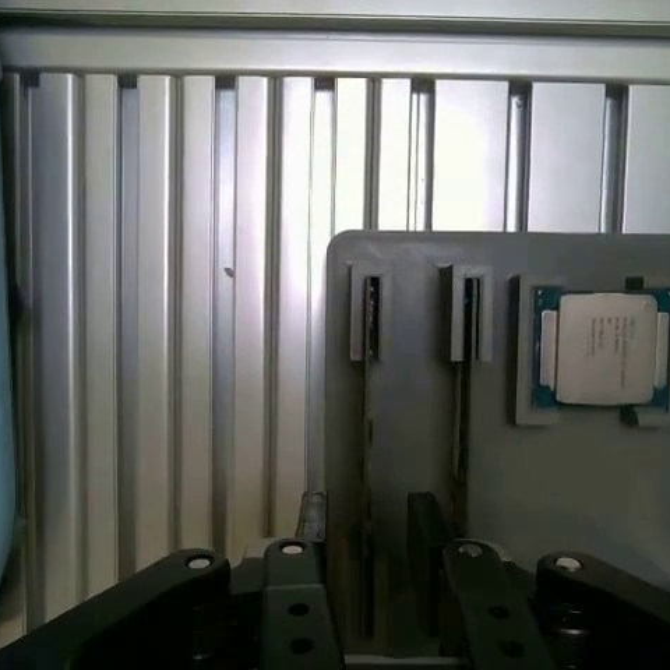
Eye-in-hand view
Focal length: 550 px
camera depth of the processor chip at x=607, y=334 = 20.5 cm
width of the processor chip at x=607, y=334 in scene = 3.7 cm
